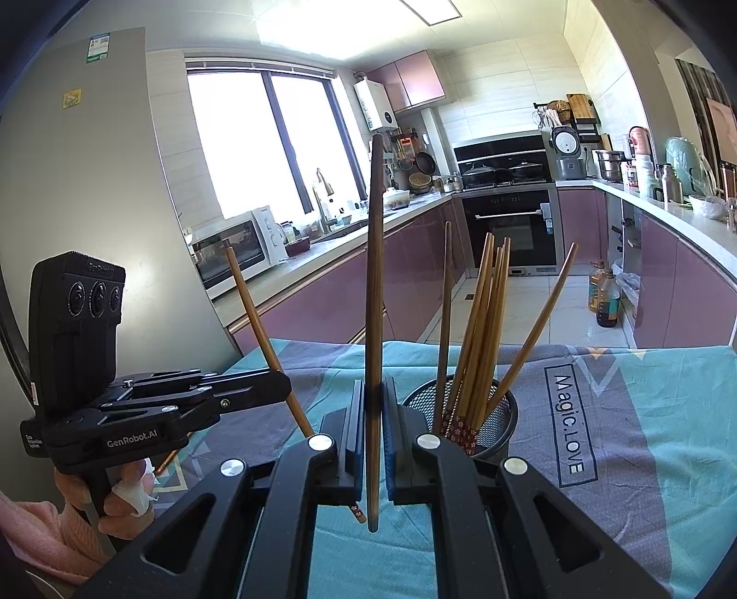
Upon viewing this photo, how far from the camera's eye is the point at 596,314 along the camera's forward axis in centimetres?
138.5

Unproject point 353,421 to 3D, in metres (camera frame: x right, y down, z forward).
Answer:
(-0.006, 0.036, 0.096)

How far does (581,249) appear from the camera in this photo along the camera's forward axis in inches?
72.19

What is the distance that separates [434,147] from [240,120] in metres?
1.993

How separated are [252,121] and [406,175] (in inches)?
68.13

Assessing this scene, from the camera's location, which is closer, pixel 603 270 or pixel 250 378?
pixel 250 378

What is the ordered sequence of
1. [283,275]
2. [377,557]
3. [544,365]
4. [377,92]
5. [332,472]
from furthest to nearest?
[377,92] > [283,275] > [544,365] > [377,557] > [332,472]

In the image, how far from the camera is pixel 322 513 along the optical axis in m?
0.227

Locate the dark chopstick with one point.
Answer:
(376, 254)

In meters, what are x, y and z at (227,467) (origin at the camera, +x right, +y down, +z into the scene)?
(-0.041, 0.043, 0.066)

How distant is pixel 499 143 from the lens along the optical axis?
6.929 feet

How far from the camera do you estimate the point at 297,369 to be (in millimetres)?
468

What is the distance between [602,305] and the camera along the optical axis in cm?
131.8

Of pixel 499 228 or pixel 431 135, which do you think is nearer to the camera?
pixel 499 228

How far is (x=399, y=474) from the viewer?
72mm

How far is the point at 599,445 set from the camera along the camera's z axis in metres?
0.186

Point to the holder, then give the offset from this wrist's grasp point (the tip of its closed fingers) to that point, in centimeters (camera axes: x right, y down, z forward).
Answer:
(499, 425), offset (9.3, 4.1, 5.2)

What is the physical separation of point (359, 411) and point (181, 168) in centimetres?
145.7
